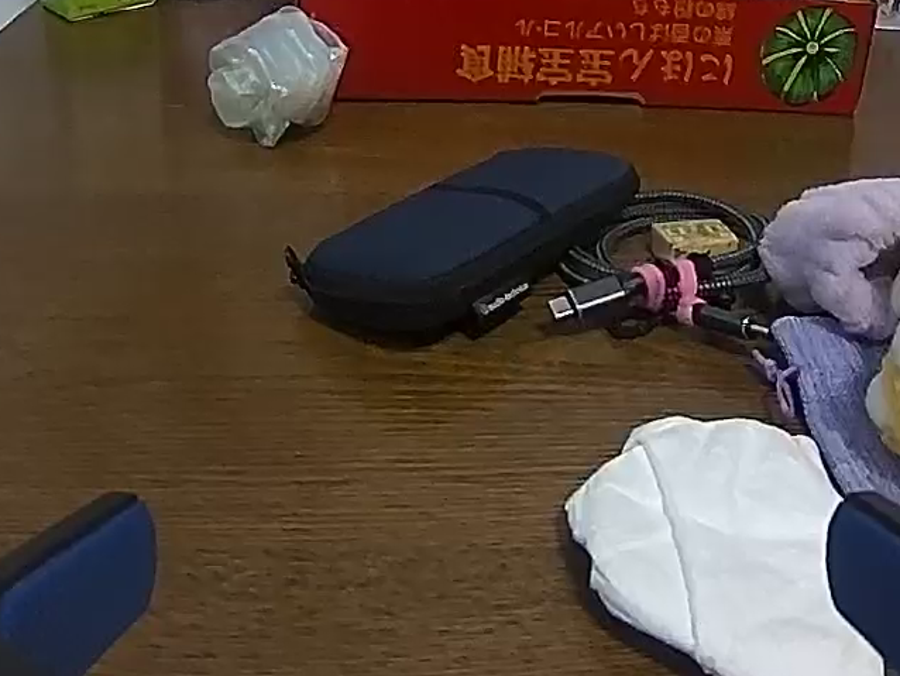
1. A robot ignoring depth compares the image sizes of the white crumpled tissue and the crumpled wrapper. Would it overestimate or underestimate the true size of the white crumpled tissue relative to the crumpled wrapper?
overestimate
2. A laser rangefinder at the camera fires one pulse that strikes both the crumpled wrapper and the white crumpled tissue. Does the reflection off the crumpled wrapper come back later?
yes
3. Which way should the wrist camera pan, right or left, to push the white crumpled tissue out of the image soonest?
left
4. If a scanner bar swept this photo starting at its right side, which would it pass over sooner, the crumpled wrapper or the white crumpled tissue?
the white crumpled tissue
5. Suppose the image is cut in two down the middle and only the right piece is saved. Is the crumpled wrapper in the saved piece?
no
